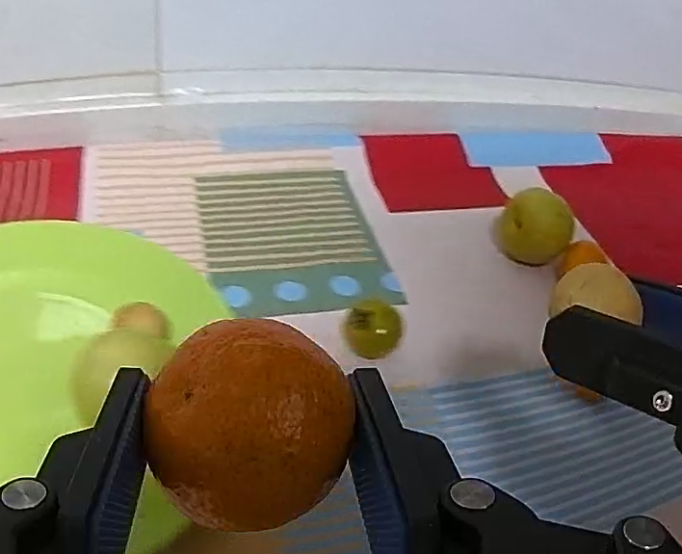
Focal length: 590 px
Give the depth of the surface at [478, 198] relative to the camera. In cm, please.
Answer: 43.7 cm.
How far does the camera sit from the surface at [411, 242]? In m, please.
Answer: 0.386 m.
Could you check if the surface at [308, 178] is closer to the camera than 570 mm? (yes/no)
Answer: Yes.
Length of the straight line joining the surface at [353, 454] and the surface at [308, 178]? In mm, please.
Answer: 323 mm.
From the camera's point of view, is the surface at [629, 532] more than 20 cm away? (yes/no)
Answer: No.
